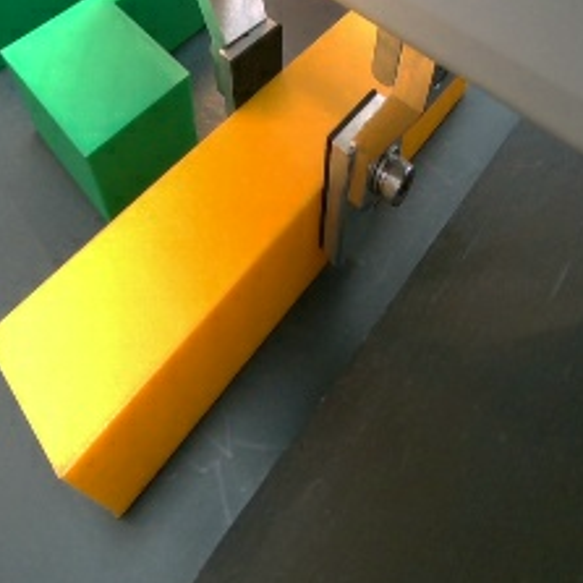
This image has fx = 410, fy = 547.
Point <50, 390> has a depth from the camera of 91 mm.
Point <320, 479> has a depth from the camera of 102 mm.
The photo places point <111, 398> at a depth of 90 mm.
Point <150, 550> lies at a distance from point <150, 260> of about 62 mm.
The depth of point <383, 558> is 78 mm.
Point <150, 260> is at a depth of 105 mm.
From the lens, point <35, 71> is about 145 mm away.
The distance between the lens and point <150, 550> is 114 mm.
